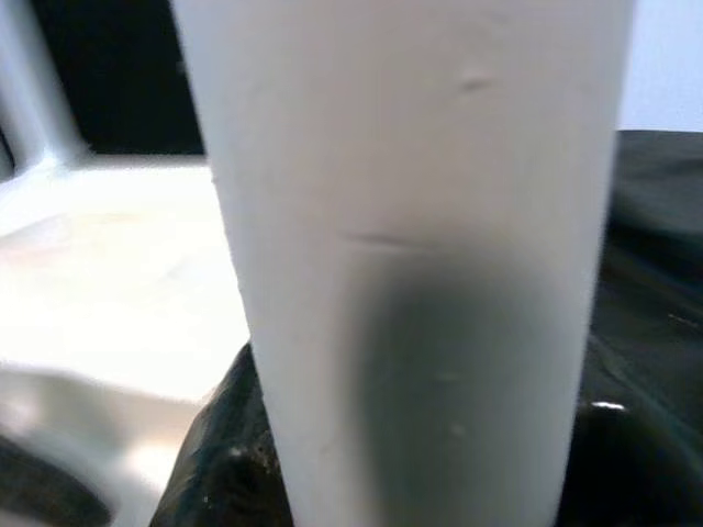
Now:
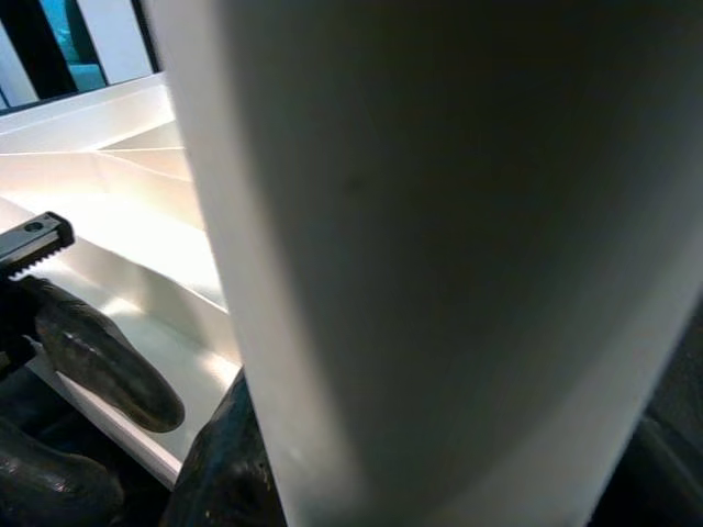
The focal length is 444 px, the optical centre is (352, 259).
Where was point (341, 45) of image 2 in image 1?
out of view
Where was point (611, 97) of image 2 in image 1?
out of view
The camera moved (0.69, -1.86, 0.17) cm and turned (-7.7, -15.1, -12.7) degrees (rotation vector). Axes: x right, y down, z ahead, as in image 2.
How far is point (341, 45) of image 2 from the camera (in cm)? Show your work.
In image 1: out of view, so can't triangulate
Depth by eye ≈ 3.9 cm
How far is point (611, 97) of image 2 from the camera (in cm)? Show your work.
In image 1: out of view, so can't triangulate
Depth by eye ≈ 4.0 cm
